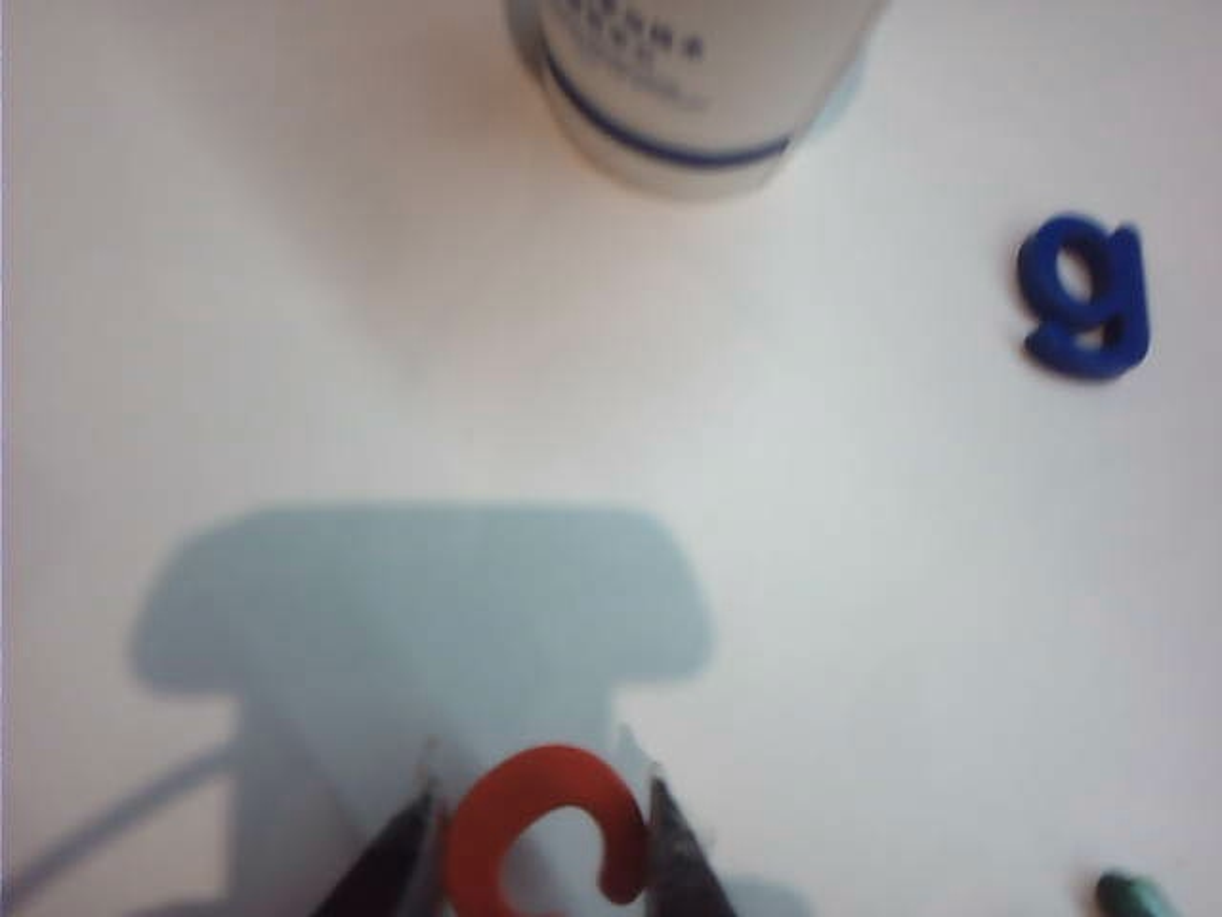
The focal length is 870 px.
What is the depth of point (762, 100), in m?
0.135
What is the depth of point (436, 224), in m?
0.153
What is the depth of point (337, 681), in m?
0.127
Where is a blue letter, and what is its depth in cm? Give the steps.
Location: (1087, 291)
Endpoints: (1027, 304), (1146, 291)
Apparent span = sqrt((1146 - 1027)^2 + (304 - 291)^2) = 120 px
True span ≈ 2.2 cm
Distance = focal length * true span / apparent span = 870 * 2.2 / 120 = 16.0 cm
